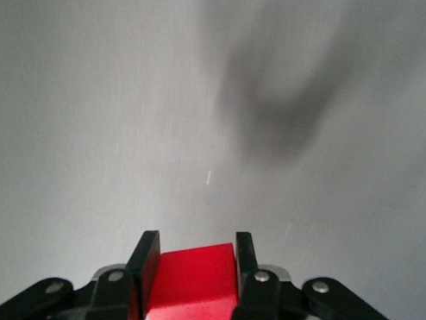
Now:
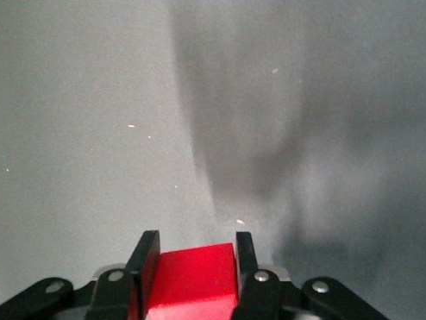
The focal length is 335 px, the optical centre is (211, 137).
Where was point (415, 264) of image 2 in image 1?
out of view
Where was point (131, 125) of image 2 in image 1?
hidden
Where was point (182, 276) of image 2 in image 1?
moved
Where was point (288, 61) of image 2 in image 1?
hidden
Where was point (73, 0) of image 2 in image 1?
[94, 218]
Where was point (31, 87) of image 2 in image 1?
[42, 243]
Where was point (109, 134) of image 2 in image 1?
hidden
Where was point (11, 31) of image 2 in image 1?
[37, 213]
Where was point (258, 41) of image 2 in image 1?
hidden
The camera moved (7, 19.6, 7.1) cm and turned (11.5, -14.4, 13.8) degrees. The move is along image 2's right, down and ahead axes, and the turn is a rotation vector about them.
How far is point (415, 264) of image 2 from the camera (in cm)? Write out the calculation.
Match in image 1: out of view, so can't triangulate
Estimated depth ≈ 17.9 cm
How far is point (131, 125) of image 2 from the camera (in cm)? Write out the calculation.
Match in image 1: hidden, so can't triangulate
Estimated depth ≈ 19.4 cm
